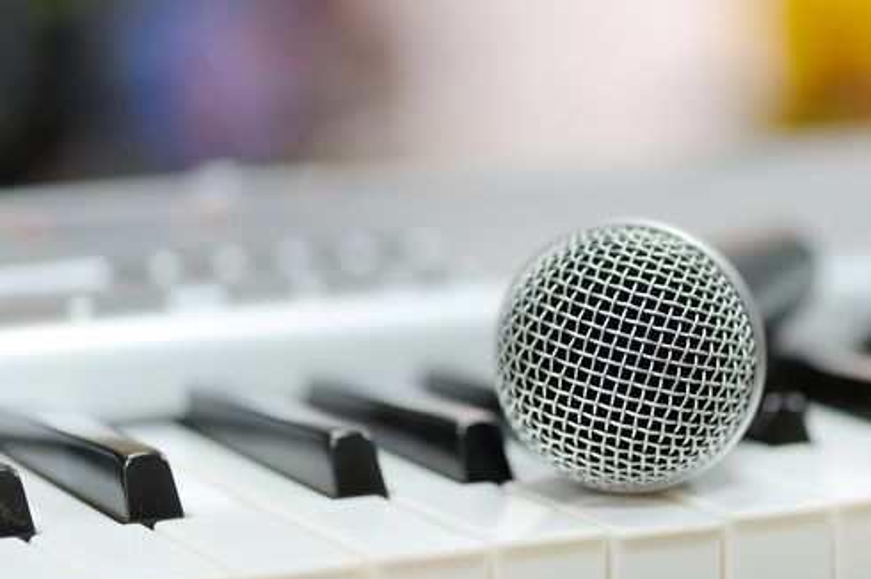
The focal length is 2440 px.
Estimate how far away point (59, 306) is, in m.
0.63
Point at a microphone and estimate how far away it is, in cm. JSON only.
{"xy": [639, 354], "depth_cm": 50.3}
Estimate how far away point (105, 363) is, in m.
0.62
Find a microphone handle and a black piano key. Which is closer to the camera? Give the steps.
Microphone handle: at (774, 274), depth ≈ 62.3 cm
Black piano key: at (422, 428), depth ≈ 56.3 cm
Compare the depths: 56.3 < 62.3
Closer to the camera: black piano key
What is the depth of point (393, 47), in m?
0.79
